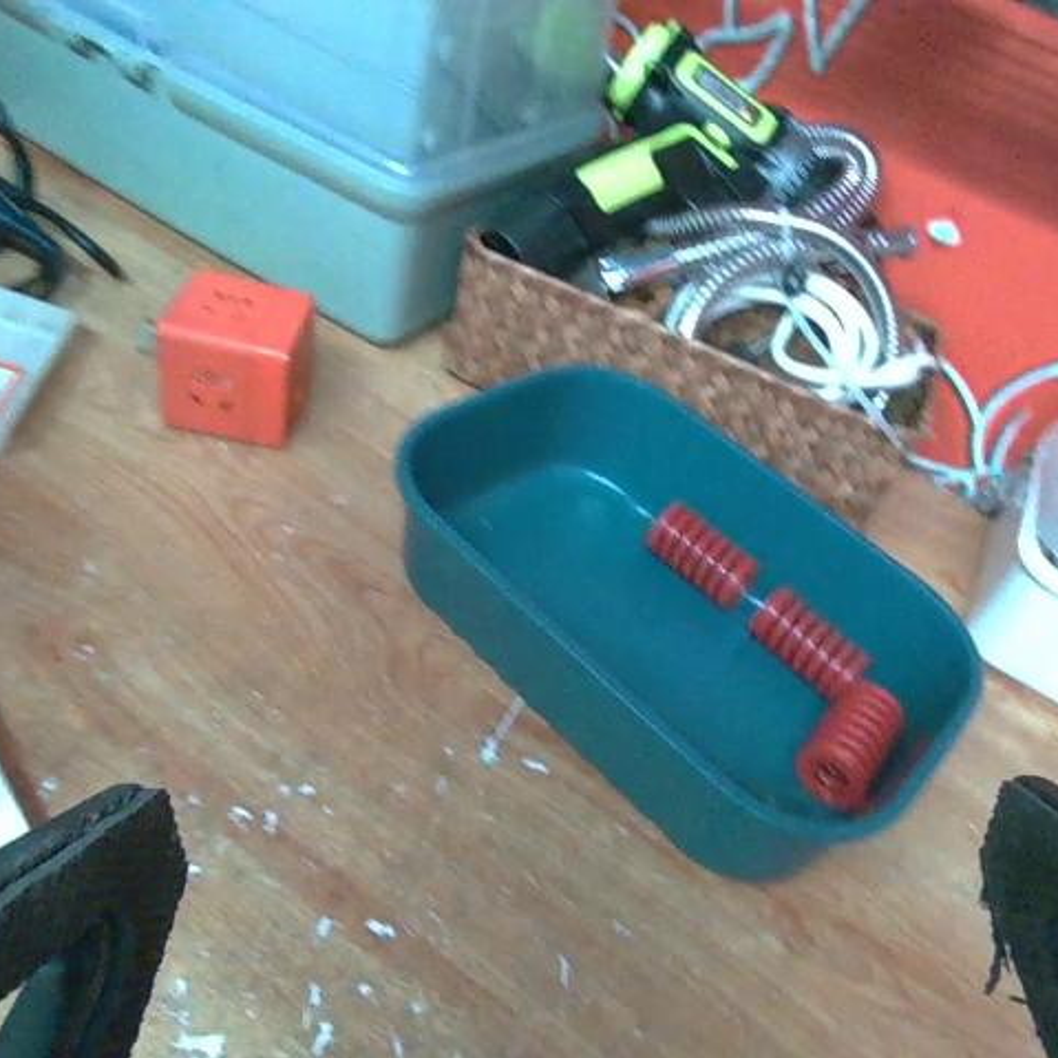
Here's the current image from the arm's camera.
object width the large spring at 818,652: 3 centimeters
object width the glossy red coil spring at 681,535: 3 centimeters
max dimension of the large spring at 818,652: 5 centimeters
